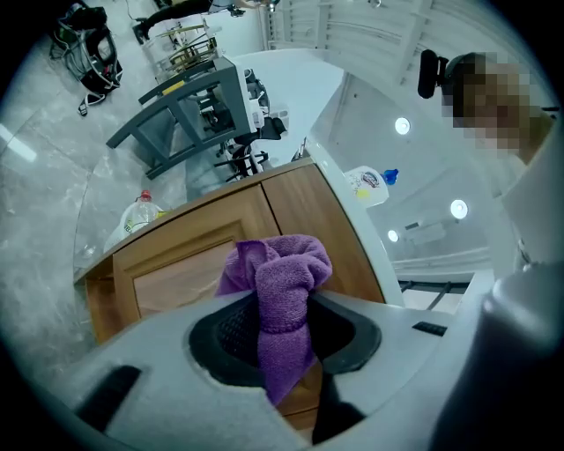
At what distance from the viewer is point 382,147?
333.1 centimetres

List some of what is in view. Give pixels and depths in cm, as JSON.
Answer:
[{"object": "cloth", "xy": [279, 269], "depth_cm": 9.1}, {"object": "cabinet door", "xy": [176, 277], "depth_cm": 12.5}]

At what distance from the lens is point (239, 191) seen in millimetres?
147

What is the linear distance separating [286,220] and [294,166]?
0.069m

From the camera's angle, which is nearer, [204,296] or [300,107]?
[204,296]

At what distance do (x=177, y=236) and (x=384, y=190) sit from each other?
0.348m

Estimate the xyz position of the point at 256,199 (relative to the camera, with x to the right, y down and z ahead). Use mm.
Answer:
(-27, -25, 143)

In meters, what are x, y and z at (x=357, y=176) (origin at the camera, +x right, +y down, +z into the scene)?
(0.147, -0.089, 0.229)

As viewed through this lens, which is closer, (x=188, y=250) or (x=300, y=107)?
(x=188, y=250)

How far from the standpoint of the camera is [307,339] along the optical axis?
0.261ft

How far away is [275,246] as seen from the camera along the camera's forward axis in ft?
0.360

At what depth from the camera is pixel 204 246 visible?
0.437 feet

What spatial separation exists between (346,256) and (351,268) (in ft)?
0.040

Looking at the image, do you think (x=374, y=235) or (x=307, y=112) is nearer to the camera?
(x=374, y=235)

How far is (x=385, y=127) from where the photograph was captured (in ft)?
9.398

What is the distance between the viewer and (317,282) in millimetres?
97

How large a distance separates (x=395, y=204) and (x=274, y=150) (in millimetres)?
4541

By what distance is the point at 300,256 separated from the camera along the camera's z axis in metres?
0.095
